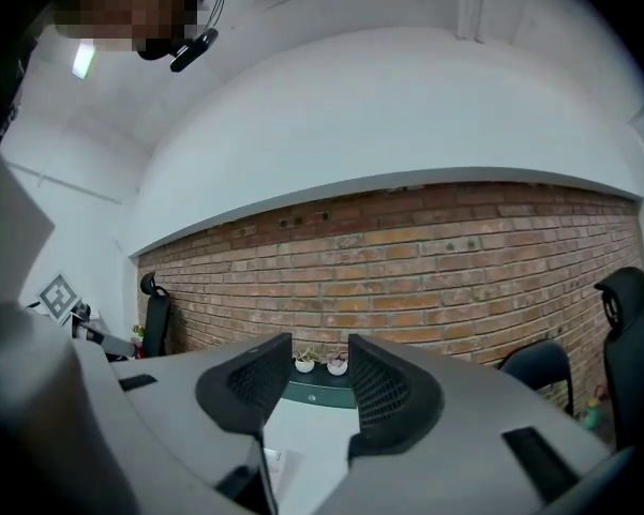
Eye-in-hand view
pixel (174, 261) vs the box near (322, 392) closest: box near (322, 392)
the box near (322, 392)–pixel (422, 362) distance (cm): 45.5
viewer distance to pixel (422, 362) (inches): 2.4
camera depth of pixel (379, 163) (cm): 45.3
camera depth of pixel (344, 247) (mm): 605
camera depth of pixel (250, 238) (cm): 76.4
